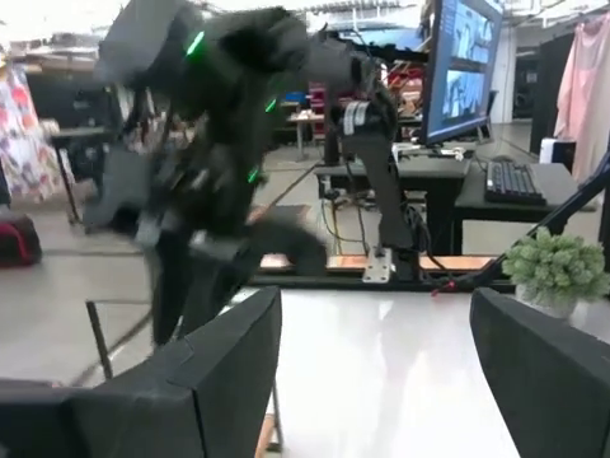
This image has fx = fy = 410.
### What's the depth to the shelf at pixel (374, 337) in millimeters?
590 millimeters

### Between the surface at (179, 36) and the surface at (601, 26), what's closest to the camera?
the surface at (179, 36)

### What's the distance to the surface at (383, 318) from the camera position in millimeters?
630 millimeters

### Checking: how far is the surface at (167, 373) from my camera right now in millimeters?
64 millimeters

